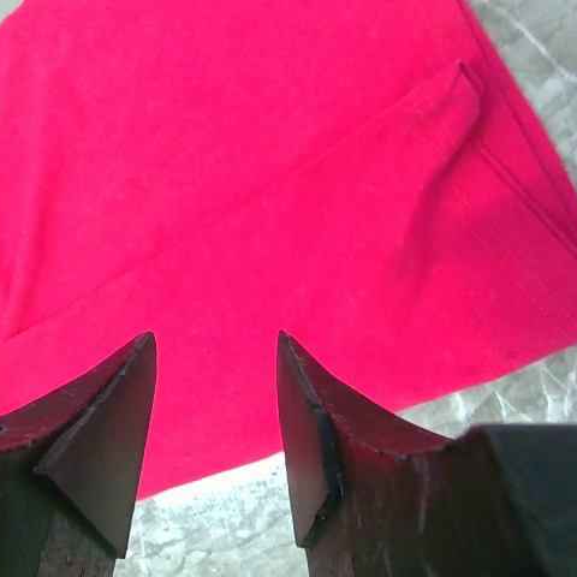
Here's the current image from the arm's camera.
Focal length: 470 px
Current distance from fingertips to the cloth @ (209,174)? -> Approximately 143 mm.
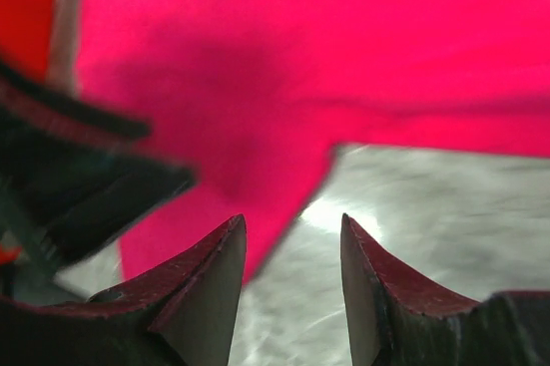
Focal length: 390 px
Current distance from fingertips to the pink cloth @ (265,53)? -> Approximately 136 mm.
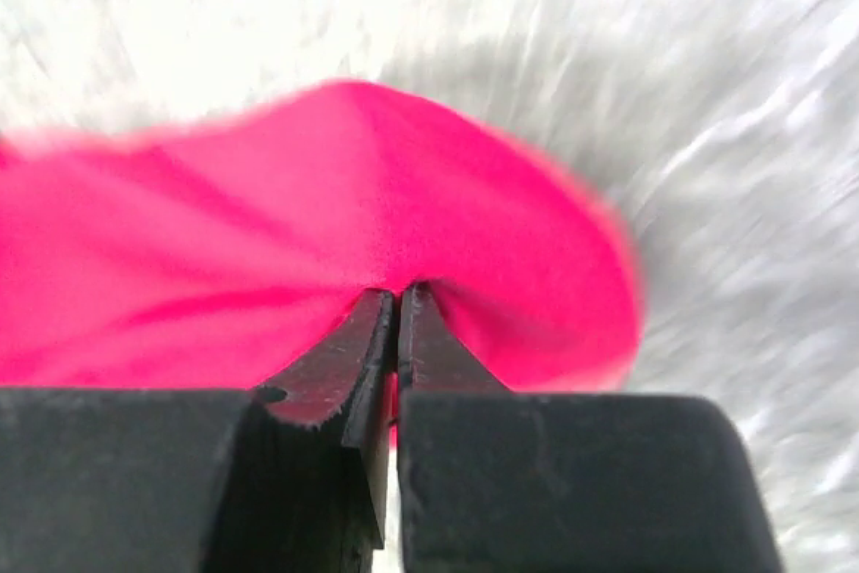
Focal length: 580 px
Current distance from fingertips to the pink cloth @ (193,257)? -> Approximately 196 mm.
